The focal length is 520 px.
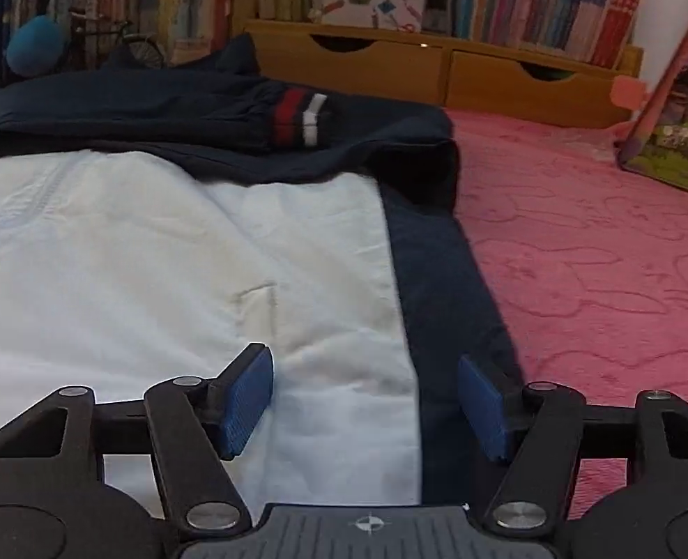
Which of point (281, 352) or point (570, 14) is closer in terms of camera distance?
point (281, 352)

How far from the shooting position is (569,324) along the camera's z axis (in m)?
0.214

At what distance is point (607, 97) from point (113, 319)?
1.960 ft

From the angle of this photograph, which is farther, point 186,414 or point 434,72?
point 434,72

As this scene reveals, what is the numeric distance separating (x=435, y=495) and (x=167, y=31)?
62.6 cm

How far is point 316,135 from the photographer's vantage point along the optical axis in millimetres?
371

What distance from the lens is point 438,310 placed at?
0.187m

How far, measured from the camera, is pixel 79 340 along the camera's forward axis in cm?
16.1

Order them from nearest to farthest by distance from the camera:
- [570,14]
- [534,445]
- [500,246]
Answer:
[534,445] → [500,246] → [570,14]

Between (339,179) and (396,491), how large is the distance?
196 mm

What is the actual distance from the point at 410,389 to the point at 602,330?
109mm

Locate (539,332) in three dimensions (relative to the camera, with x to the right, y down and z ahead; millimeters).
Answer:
(81, 23, 207)

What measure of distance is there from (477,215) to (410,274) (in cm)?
12.3

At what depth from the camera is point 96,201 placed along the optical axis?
0.252 meters

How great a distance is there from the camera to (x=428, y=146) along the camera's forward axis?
27.7 cm

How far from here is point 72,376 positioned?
146 millimetres

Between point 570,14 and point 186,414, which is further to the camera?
point 570,14

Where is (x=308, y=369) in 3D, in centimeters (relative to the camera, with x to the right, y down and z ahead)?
(-1.1, 2.8, 16.2)

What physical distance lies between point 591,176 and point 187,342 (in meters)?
0.388

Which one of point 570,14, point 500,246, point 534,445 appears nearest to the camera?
point 534,445

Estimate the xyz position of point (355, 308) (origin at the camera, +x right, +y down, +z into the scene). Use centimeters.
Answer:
(0.4, 1.0, 18.9)

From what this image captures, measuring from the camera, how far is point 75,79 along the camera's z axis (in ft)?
1.320

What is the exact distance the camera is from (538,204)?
0.344 meters
